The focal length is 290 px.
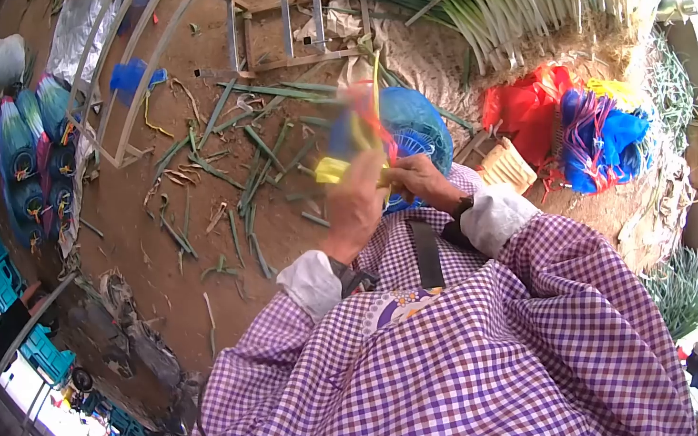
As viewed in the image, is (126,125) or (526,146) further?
(526,146)

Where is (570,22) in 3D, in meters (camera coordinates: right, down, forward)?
(0.783, -0.692, 0.644)

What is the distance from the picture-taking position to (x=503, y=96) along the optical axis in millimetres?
1107

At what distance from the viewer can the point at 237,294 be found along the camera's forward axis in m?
1.712

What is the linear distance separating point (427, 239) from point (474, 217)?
7.8 centimetres

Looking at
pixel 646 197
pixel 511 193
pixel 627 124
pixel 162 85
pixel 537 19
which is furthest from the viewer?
pixel 646 197

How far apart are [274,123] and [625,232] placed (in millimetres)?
2540

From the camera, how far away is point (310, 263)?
0.393 m

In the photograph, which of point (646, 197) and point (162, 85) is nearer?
point (162, 85)

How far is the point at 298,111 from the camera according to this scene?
4.037ft

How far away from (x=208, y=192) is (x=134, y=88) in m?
0.685

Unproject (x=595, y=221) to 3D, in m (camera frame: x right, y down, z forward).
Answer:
(1.661, 0.061, 1.472)

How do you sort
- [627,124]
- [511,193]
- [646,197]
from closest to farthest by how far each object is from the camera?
[511,193] → [627,124] → [646,197]

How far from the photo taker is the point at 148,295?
1.885 meters

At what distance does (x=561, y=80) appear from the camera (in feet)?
3.403

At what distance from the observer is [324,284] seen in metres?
0.375

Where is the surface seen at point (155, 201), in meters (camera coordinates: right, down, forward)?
(-1.173, -0.074, 1.486)

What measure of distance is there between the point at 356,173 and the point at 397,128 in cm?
18.4

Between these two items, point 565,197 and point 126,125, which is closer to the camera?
point 126,125

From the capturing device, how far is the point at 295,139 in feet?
4.218

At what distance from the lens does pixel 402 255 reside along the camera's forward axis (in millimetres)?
445

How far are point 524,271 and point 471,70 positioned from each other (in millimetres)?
1085

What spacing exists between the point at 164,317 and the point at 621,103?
3.313m
